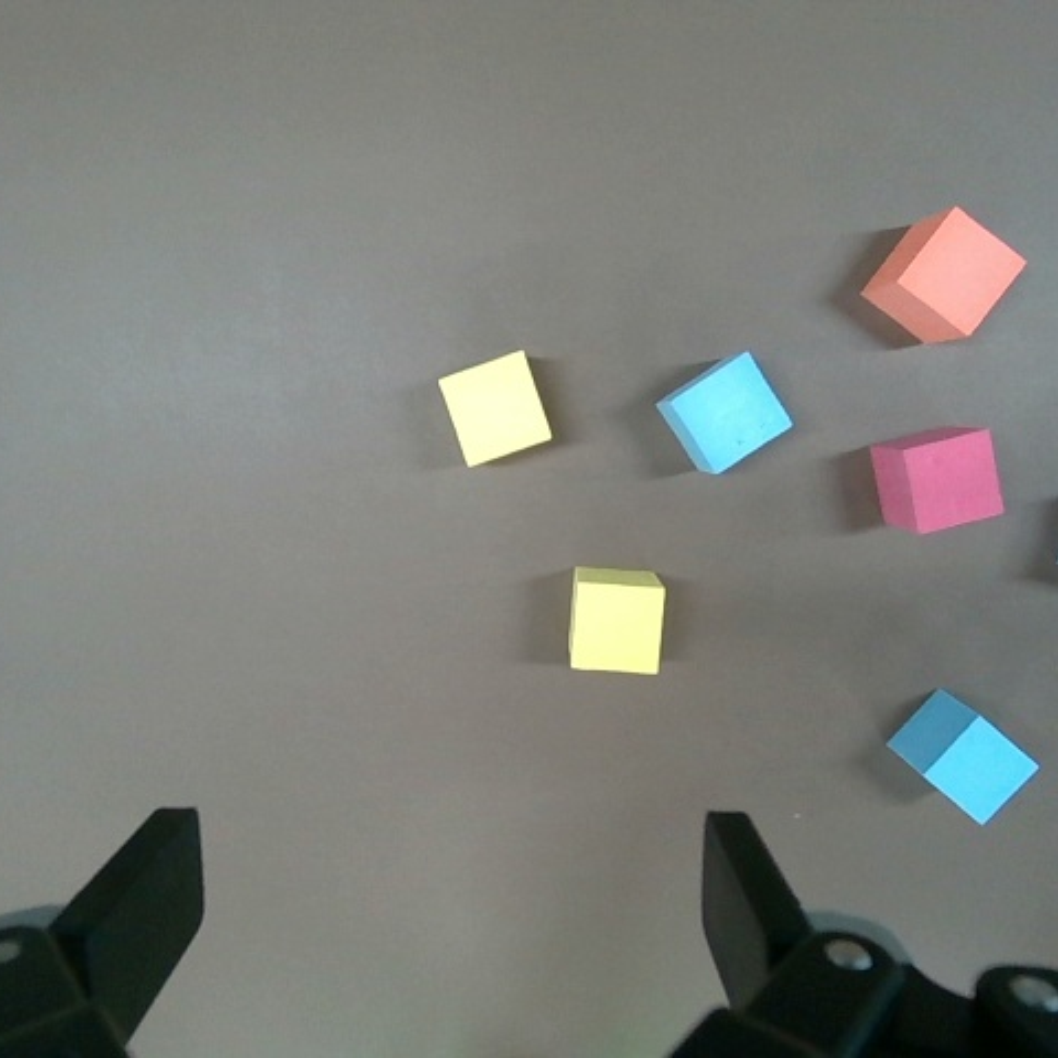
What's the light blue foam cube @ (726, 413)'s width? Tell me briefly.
Close to 6.8cm.
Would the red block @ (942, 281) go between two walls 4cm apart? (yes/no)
No
